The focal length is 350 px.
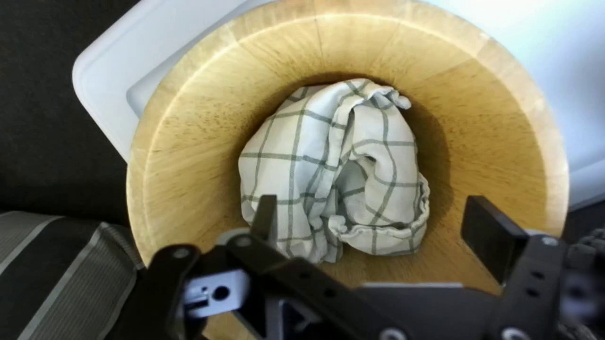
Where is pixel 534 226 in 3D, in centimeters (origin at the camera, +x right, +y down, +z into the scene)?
(16.5, 3.9, 24.8)

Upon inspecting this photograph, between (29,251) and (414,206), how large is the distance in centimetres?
52.3

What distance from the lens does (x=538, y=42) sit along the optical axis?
1.028 ft

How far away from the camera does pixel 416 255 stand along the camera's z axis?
0.342 metres

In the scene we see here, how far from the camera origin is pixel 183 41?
34.7cm

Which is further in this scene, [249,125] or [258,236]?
[249,125]

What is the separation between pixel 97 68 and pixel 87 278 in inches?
12.58

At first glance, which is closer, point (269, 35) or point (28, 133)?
point (269, 35)

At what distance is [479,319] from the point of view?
3.29 inches

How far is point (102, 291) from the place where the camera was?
51.8 centimetres

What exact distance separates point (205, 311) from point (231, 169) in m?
0.234

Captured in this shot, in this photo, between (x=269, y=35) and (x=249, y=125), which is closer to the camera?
(x=269, y=35)

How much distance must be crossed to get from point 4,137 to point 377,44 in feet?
2.102

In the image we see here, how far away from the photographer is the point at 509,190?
262 mm

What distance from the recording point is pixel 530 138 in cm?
22.4

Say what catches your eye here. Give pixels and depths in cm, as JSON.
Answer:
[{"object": "wooden bowl", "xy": [501, 123], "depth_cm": 23.7}, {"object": "dark grid", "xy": [321, 156], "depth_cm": 30.3}]

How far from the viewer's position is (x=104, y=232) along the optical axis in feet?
1.870

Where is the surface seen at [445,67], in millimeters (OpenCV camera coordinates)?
(93, -69, 230)
